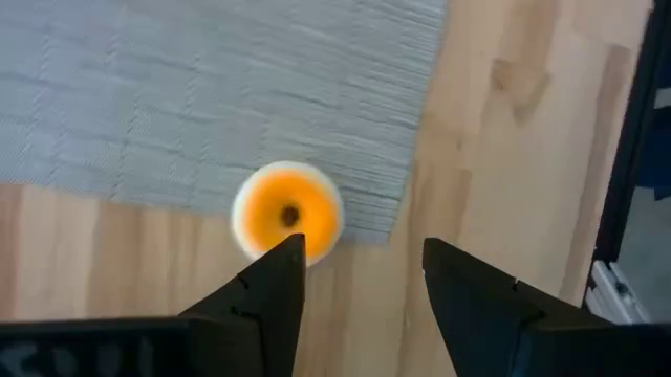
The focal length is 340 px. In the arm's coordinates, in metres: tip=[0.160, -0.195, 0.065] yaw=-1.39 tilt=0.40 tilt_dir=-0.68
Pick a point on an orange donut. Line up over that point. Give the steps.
Orange donut: at (287, 213)
Where the gripper would land: (320, 221)
Gap right in the picture ≈ -0.015 m
Gap up in the picture ≈ 0.005 m
Picture right, in the arm's axes = (cos(yaw), sin(yaw)) = (cos(-1.39), sin(-1.39)) = (0.180, -0.984)
Picture up, in the arm's axes = (-sin(yaw), cos(yaw)) = (0.984, 0.180)
Move = gap right * picture right + gap up * picture up = -0.015 * (0.180, -0.984) + 0.005 * (0.984, 0.180) = (0.002, 0.016) m
Goal = tip + move = (0.160, -0.195) + (0.002, 0.016) = (0.162, -0.179) m
Length of the move = sqrt(0.002^2 + 0.016^2) = 0.016 m
Lined up to begin with (within 0.02 m)? 0.016 < 0.02, so yes
